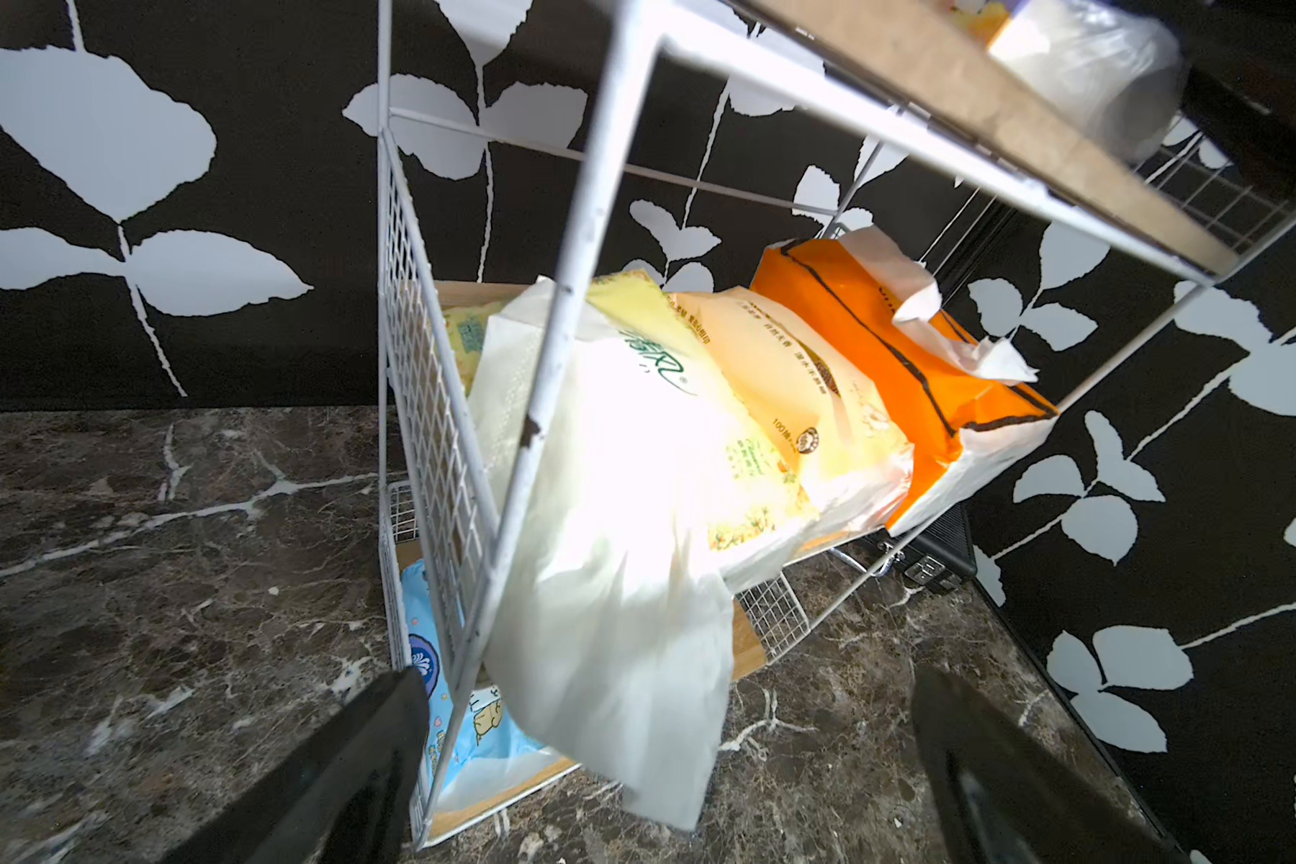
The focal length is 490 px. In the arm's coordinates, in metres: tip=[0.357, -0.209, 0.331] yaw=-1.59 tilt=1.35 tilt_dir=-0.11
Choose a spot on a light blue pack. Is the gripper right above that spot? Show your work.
Light blue pack: at (492, 739)
Spot straight below the gripper: (656, 718)
Offset right in the picture ≈ -0.018 m
Offset up in the picture ≈ 0.065 m (as if seen from straight overhead; perspective puts the point's pixel below the landing spot)
Picture right, in the arm's axes = (cos(yaw), sin(yaw)) = (cos(-1.59), sin(-1.59)) = (-0.019, -1.000)
Picture up, in the arm's axes = (-sin(yaw), cos(yaw)) = (1.000, -0.019)
Move = offset right × picture right + offset up × picture up = -0.018 × (-0.019, -1.000) + 0.065 × (1.000, -0.019) = (0.065, 0.017) m
New position = tip + move = (0.357, -0.209) + (0.065, 0.017) = (0.422, -0.192) m
Length of the move = √(0.065² + 0.017²) = 0.067 m
Lined up (within 0.02 m)? 0.067 ≥ 0.02, so no
